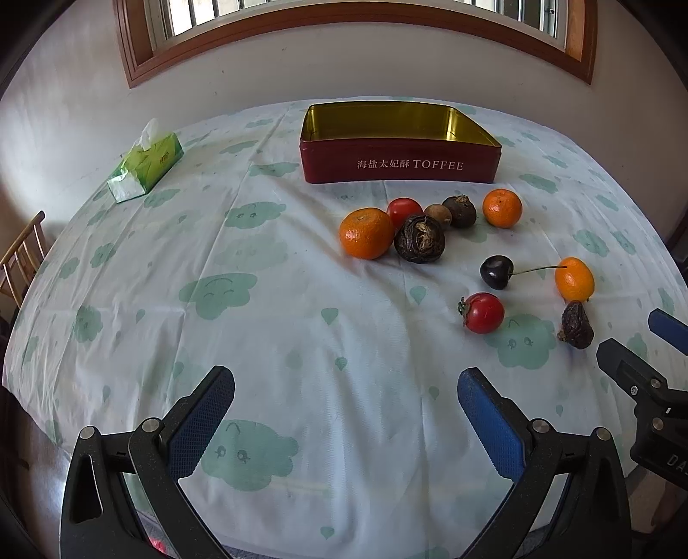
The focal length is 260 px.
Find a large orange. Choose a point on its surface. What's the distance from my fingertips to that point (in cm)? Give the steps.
Where the fingertips would meet: pixel (345, 360), depth: about 13.1 cm
Large orange: pixel (366, 231), depth: about 18.4 cm
Forward = object depth - fingertip depth = 18.4 - 13.1 = 5.3 cm
Right of the fingertips: about 1.5 cm
Down from the fingertips: about -7.7 cm
Total distance = sqrt(forward^2 + right^2 + down^2) = sqrt(5.3^2 + 1.5^2 + (-7.7)^2) = 9.5 cm
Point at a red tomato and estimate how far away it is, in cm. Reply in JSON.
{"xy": [481, 311], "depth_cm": 15.0}
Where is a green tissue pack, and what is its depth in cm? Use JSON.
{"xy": [154, 154], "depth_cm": 31.8}
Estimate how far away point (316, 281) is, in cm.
19.6
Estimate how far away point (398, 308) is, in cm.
17.7
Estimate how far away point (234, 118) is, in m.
0.492
